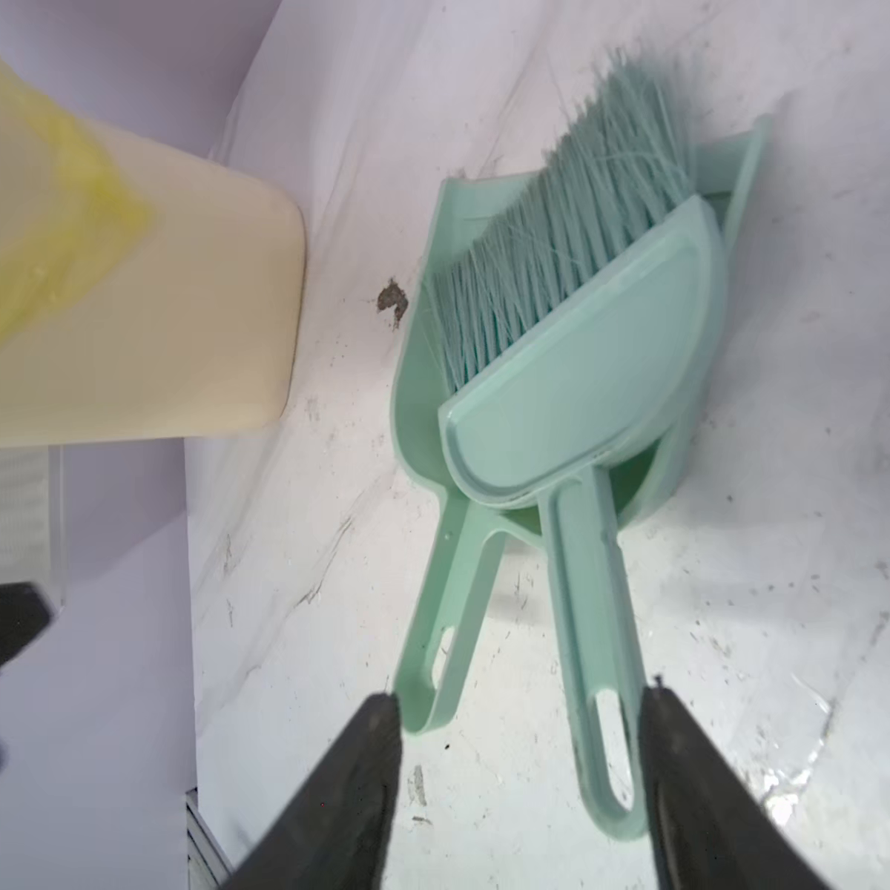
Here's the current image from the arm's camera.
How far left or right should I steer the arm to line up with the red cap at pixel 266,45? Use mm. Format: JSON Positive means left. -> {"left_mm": null}
